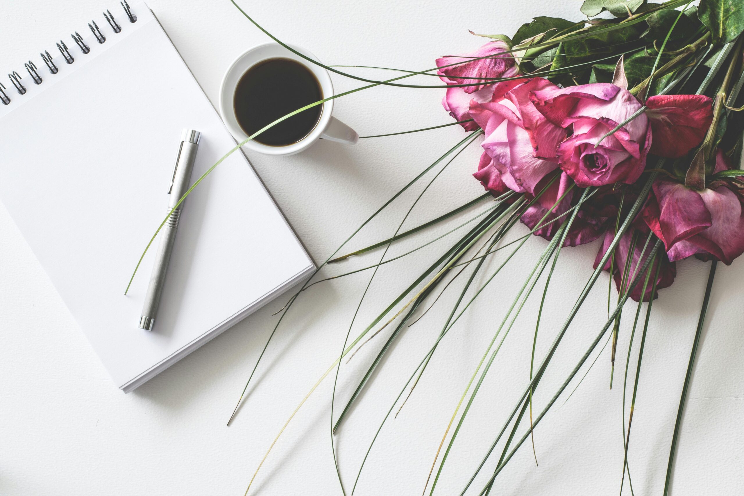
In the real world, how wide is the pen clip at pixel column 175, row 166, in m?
Roughly 0.003 m.
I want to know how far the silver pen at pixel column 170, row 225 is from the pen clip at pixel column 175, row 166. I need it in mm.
Roughly 41 mm.
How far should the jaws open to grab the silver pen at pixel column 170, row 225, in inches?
Roughly 0.4 in.
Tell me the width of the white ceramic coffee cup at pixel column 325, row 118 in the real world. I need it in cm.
Roughly 7.2 cm.
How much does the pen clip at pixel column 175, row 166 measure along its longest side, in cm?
Roughly 3.9 cm.
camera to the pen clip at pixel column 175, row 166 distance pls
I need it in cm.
Roughly 40.7 cm.
